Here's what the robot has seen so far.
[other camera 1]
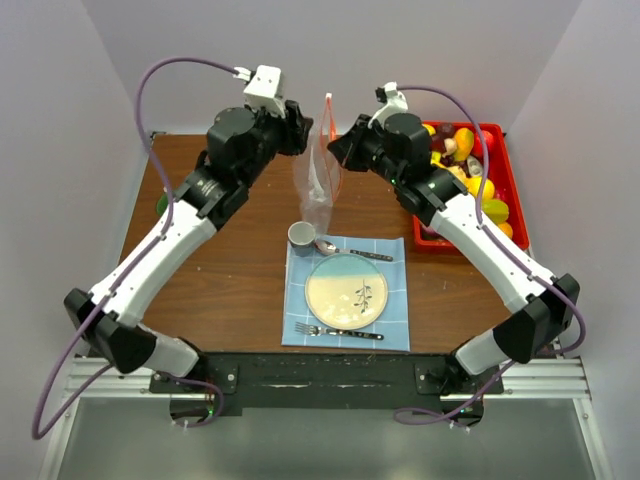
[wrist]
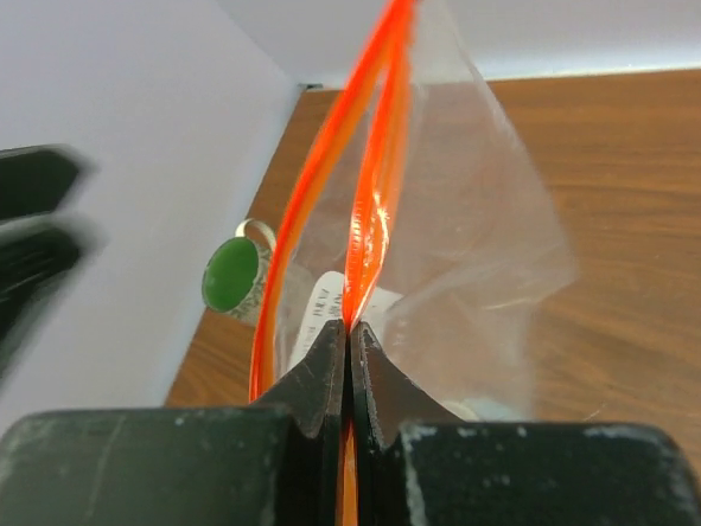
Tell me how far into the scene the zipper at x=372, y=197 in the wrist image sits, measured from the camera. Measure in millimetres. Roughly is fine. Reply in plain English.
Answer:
Approximately 137mm.
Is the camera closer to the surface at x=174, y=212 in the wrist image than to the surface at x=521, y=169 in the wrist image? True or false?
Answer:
False.
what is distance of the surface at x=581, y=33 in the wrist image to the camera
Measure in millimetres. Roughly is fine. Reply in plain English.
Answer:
The camera is 502mm from the surface at x=581, y=33 in the wrist image.
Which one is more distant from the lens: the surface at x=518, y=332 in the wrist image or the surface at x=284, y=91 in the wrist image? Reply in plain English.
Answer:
The surface at x=284, y=91 in the wrist image is more distant.
